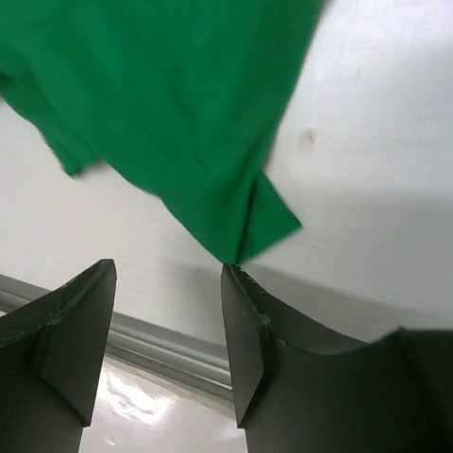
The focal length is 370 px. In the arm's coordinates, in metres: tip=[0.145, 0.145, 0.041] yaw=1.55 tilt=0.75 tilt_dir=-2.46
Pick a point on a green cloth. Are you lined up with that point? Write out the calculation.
Green cloth: at (170, 90)
Spot straight below the gripper: (206, 247)
Gap right in the image ≈ -0.017 m
Gap up in the image ≈ 0.070 m
Image right, in the arm's axes = (cos(yaw), sin(yaw)) = (cos(1.55), sin(1.55)) = (0.021, 1.000)
Image up, in the arm's axes = (-sin(yaw), cos(yaw)) = (-1.000, 0.021)
Move = gap right × image right + gap up × image up = -0.017 × (0.021, 1.000) + 0.070 × (-1.000, 0.021) = (-0.070, -0.016) m
New position = tip + move = (0.145, 0.145) + (-0.070, -0.016) = (0.075, 0.129) m
Length of the move = √((-0.070)² + (-0.016)²) = 0.072 m
Lined up (within 0.02 m)? 0.072 ≥ 0.02, so no
